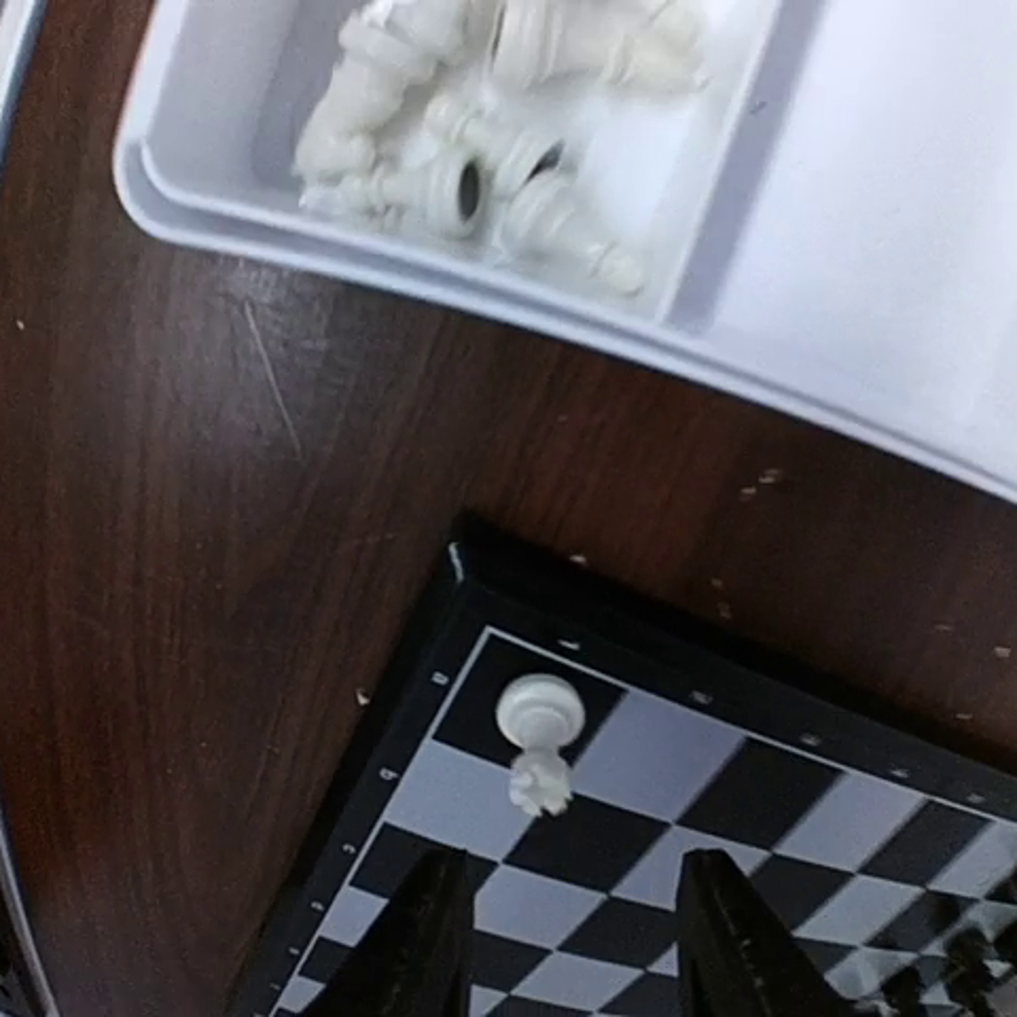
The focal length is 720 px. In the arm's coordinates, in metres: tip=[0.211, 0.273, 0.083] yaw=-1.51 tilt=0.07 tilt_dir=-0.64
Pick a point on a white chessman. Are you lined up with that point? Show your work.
White chessman: pixel (541, 715)
Going straight down, the gripper lands at: (560, 686)
Gap right in the picture ≈ -0.004 m
Gap up in the picture ≈ -0.006 m
Picture right, in the arm's axes = (cos(yaw), sin(yaw)) = (cos(-1.51), sin(-1.51)) = (0.061, -0.998)
Picture up, in the arm's axes = (-sin(yaw), cos(yaw)) = (0.998, 0.061)
Move = gap right × picture right + gap up × picture up = -0.004 × (0.061, -0.998) + (-0.006) × (0.998, 0.061) = (-0.006, 0.004) m
Goal = tip + move = (0.211, 0.273) + (-0.006, 0.004) = (0.205, 0.277) m
Length of the move = √((-0.006)² + 0.004²) = 0.007 m
Lined up (within 0.02 m)? 0.007 < 0.02, so yes
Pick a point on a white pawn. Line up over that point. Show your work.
White pawn: pixel (513, 153)
Going straight down, the gripper lands at: (560, 686)
Gap right in the picture ≈ -0.005 m
Gap up in the picture ≈ 0.099 m
Picture right, in the arm's axes = (cos(yaw), sin(yaw)) = (cos(-1.51), sin(-1.51)) = (0.061, -0.998)
Picture up, in the arm's axes = (-sin(yaw), cos(yaw)) = (0.998, 0.061)
Move = gap right × picture right + gap up × picture up = -0.005 × (0.061, -0.998) + 0.099 × (0.998, 0.061) = (0.098, 0.011) m
Goal = tip + move = (0.211, 0.273) + (0.098, 0.011) = (0.309, 0.284) m
Length of the move = √(0.098² + 0.011²) = 0.099 m
Lined up already (within 0.02 m)? 0.099 ≥ 0.02, so no
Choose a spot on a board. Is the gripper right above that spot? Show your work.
Board: pixel (880, 837)
Going straight down, the gripper lands at: (560, 686)
Gap right in the picture ≈ 0.085 m
Gap up in the picture ≈ -0.063 m
Picture right, in the arm's axes = (cos(yaw), sin(yaw)) = (cos(-1.51), sin(-1.51)) = (0.061, -0.998)
Picture up, in the arm's axes = (-sin(yaw), cos(yaw)) = (0.998, 0.061)
Move = gap right × picture right + gap up × picture up = 0.085 × (0.061, -0.998) + (-0.063) × (0.998, 0.061) = (-0.058, -0.089) m
Goal = tip + move = (0.211, 0.273) + (-0.058, -0.089) = (0.153, 0.184) m
Length of the move = √((-0.058)² + (-0.089)²) = 0.106 m
Lined up (within 0.02 m)? 0.106 ≥ 0.02, so no
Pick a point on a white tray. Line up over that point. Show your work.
White tray: pixel (950, 244)
Going straight down, the gripper lands at: (560, 686)
Gap right in the picture ≈ 0.082 m
Gap up in the picture ≈ 0.087 m
Picture right, in the arm's axes = (cos(yaw), sin(yaw)) = (cos(-1.51), sin(-1.51)) = (0.061, -0.998)
Picture up, in the arm's axes = (-sin(yaw), cos(yaw)) = (0.998, 0.061)
Move = gap right × picture right + gap up × picture up = 0.082 × (0.061, -0.998) + 0.087 × (0.998, 0.061) = (0.092, -0.077) m
Goal = tip + move = (0.211, 0.273) + (0.092, -0.077) = (0.303, 0.196) m
Length of the move = √(0.092² + (-0.077)²) = 0.120 m
Lined up already (within 0.02 m)? 0.120 ≥ 0.02, so no
